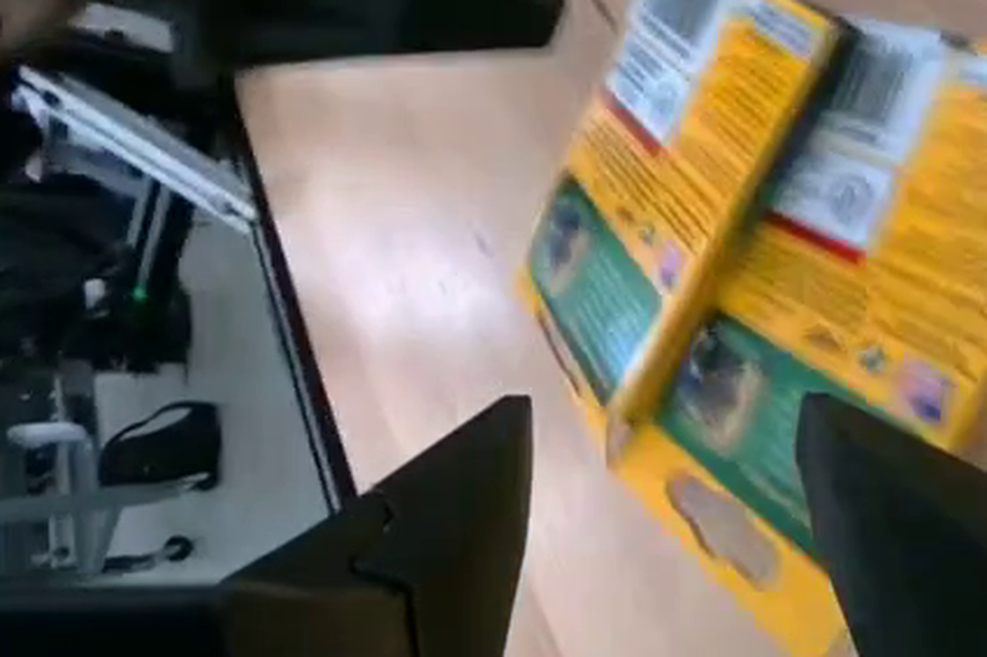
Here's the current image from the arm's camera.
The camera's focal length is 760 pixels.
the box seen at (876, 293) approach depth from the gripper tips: 3.4 cm
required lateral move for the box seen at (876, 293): right
